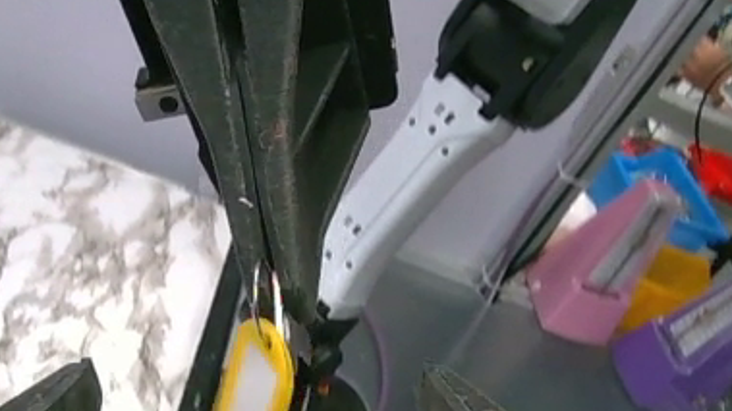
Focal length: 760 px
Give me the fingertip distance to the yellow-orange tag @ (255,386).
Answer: 2.0 centimeters
